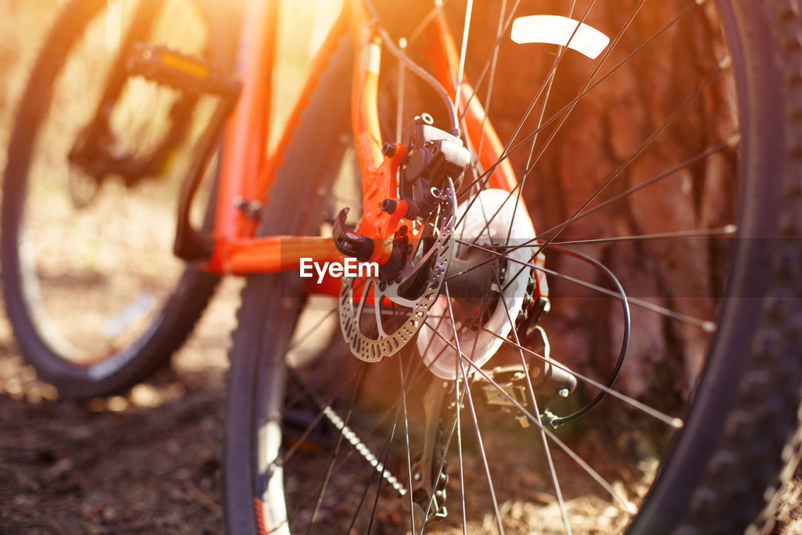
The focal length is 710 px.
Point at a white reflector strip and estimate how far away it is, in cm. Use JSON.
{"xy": [560, 34], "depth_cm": 54.0}
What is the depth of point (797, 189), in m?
0.390
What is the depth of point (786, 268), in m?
0.388
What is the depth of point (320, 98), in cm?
72.2
